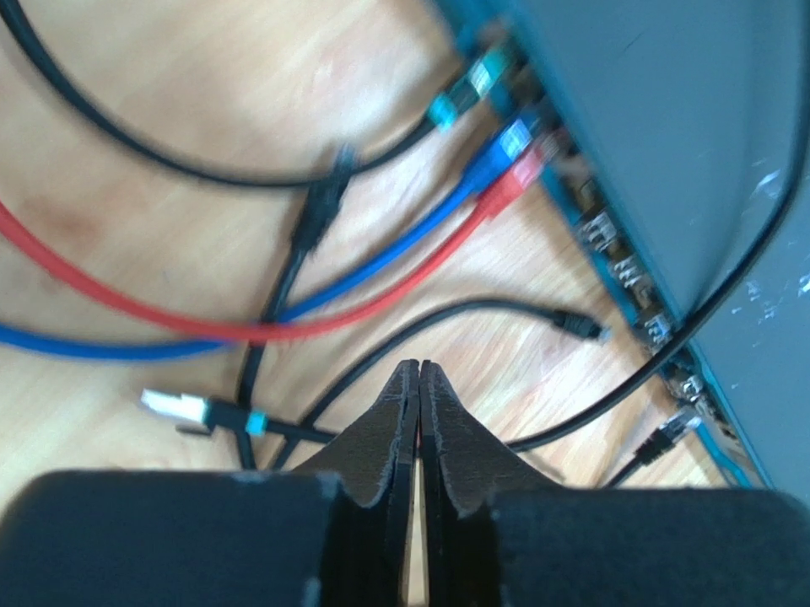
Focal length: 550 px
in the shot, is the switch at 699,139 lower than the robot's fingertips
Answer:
No
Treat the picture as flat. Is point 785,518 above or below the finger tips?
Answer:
Below
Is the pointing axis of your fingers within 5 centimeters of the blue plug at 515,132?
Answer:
Yes
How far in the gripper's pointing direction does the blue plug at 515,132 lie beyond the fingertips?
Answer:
10.9 centimeters
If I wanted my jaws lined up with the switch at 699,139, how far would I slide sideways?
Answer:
Right: 11.7 centimeters
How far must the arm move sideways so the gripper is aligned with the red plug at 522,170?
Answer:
Right: 4.1 centimeters
